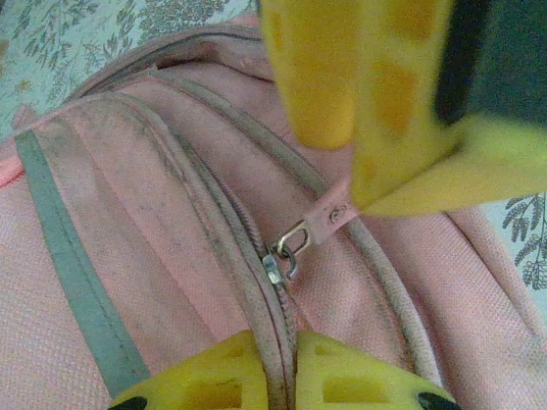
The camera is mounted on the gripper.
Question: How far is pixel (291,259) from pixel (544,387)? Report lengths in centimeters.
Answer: 6.8 centimeters

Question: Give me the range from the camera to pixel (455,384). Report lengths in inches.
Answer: 3.7 inches

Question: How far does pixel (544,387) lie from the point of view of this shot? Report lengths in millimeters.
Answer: 90 millimeters

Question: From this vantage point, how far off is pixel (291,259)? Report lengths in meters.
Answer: 0.095 meters

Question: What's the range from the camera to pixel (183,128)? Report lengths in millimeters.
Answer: 149 millimeters

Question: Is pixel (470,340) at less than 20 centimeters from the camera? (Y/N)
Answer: Y

